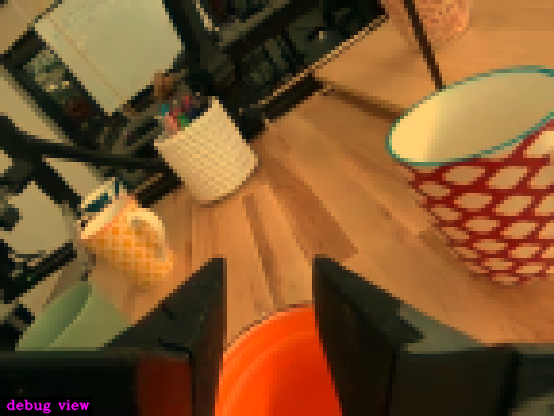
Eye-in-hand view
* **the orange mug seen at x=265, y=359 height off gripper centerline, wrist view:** 7.2cm down
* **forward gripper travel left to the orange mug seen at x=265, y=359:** 4.5cm
